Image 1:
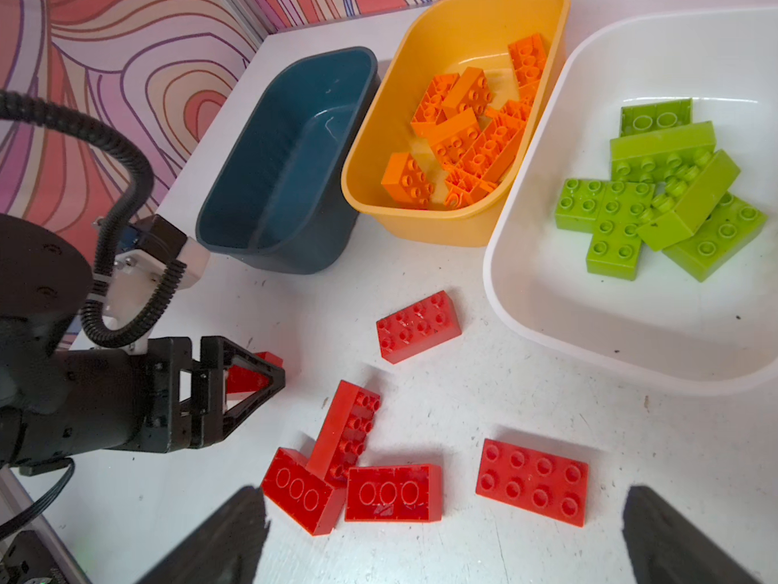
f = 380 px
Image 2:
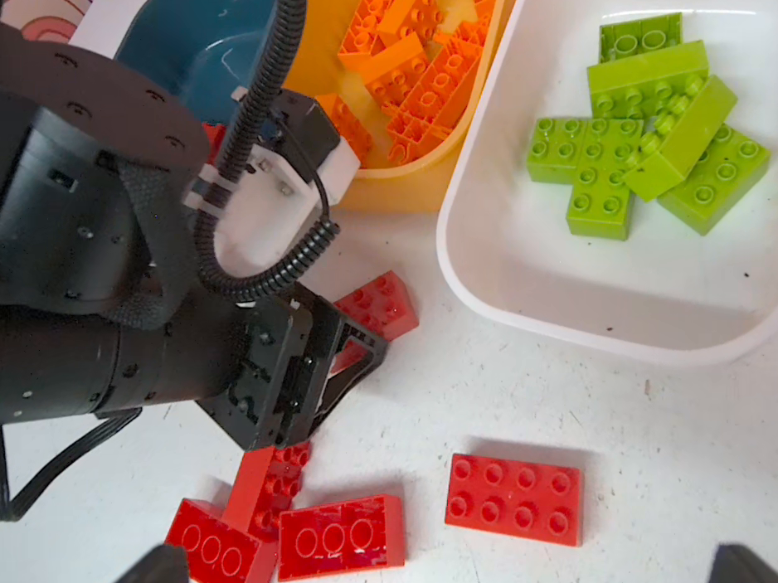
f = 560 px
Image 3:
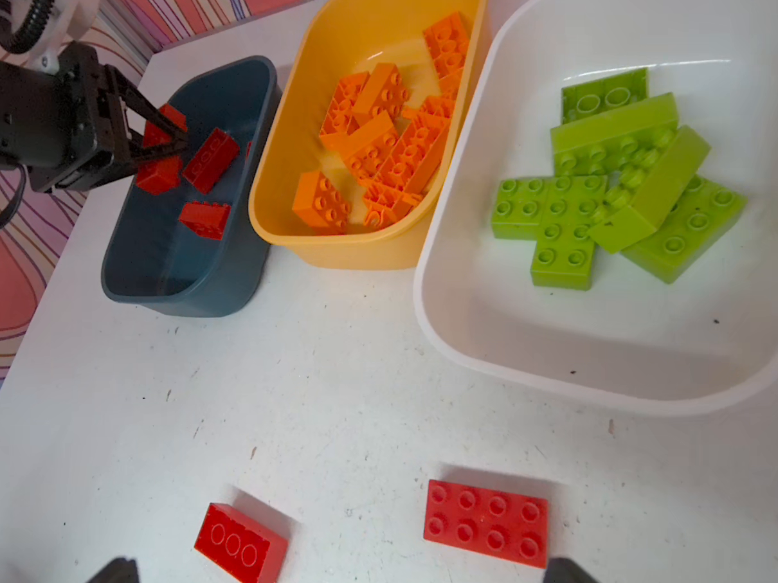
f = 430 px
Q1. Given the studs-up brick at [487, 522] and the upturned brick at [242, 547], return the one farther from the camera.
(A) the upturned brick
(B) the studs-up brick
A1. A

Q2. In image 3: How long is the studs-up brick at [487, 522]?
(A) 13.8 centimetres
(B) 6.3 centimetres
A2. B

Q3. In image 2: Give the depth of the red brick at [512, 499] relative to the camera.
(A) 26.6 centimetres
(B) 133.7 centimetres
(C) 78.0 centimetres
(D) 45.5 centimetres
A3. A

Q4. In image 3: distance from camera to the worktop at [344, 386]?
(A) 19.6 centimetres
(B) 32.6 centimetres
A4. B

